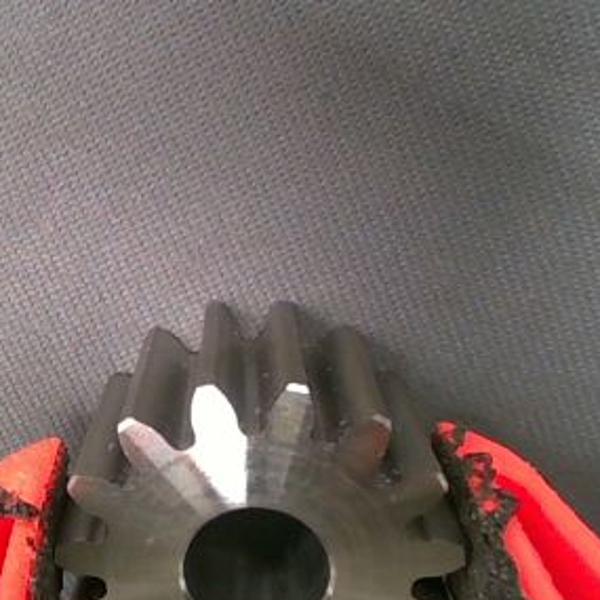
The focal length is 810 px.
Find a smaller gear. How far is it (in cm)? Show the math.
Pixel: (257, 558)
Opposite edges: (69, 482), (462, 550)
Size in pixels = sqrt((462 - 69)^2 + (550 - 482)^2) = 399 px
Physical size: about 3.9 cm
Distance from the camera = focal length * physical size / size in pixels = 810 * 3.9 / 399 = 7.9 cm
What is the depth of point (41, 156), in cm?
9.7
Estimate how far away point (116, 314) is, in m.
0.10
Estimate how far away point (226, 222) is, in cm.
9.7
